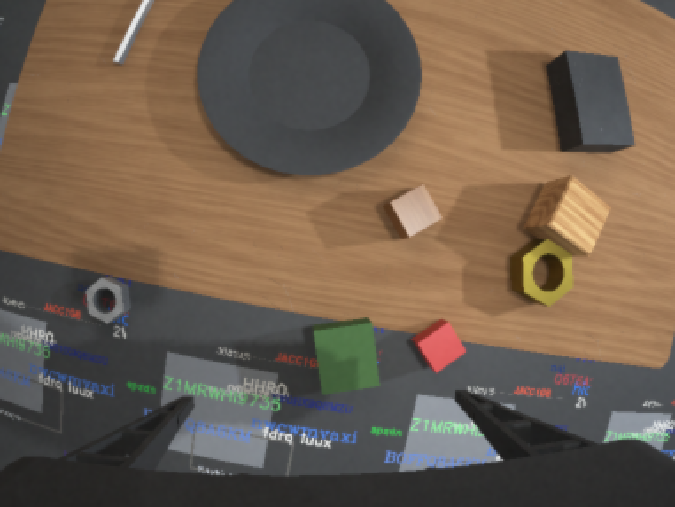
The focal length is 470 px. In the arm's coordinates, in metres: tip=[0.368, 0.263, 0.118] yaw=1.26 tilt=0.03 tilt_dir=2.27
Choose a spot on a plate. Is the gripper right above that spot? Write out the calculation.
Plate: pixel (309, 73)
Spot straight below the gripper: (316, 344)
Gap right in the picture ≈ -0.002 m
Gap up in the picture ≈ 0.170 m
Picture right, in the arm's axes = (cos(yaw), sin(yaw)) = (cos(1.26), sin(1.26)) = (0.306, 0.952)
Picture up, in the arm's axes = (-sin(yaw), cos(yaw)) = (-0.952, 0.306)
Move = gap right × picture right + gap up × picture up = -0.002 × (0.306, 0.952) + 0.170 × (-0.952, 0.306) = (-0.162, 0.050) m
Goal = tip + move = (0.368, 0.263) + (-0.162, 0.050) = (0.206, 0.313) m
Length of the move = √((-0.162)² + 0.050²) = 0.170 m
Lined up (within 0.02 m)? 0.170 ≥ 0.02, so no
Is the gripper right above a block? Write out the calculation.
Block: pixel (346, 355)
Spot straight below the gripper: (316, 344)
Gap right in the picture ≈ 0.017 m
Gap up in the picture ≈ -0.007 m
Picture right, in the arm's axes = (cos(yaw), sin(yaw)) = (cos(1.26), sin(1.26)) = (0.306, 0.952)
Picture up, in the arm's axes = (-sin(yaw), cos(yaw)) = (-0.952, 0.306)
Move = gap right × picture right + gap up × picture up = 0.017 × (0.306, 0.952) + (-0.007) × (-0.952, 0.306) = (0.012, 0.014) m
Goal = tip + move = (0.368, 0.263) + (0.012, 0.014) = (0.380, 0.277) m
Length of the move = √(0.012² + 0.014²) = 0.018 m
Lined up (within 0.02 m)? 0.018 < 0.02, so yes
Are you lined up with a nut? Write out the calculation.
Nut: pixel (100, 305)
Spot straight below the gripper: (316, 344)
Gap right in the picture ≈ -0.142 m
Gap up in the picture ≈ 0.021 m
Picture right, in the arm's axes = (cos(yaw), sin(yaw)) = (cos(1.26), sin(1.26)) = (0.306, 0.952)
Picture up, in the arm's axes = (-sin(yaw), cos(yaw)) = (-0.952, 0.306)
Move = gap right × picture right + gap up × picture up = -0.142 × (0.306, 0.952) + 0.021 × (-0.952, 0.306) = (-0.063, -0.129) m
Goal = tip + move = (0.368, 0.263) + (-0.063, -0.129) = (0.305, 0.134) m
Length of the move = √((-0.063)² + (-0.129)²) = 0.144 m
Lined up (within 0.02 m)? 0.144 ≥ 0.02, so no
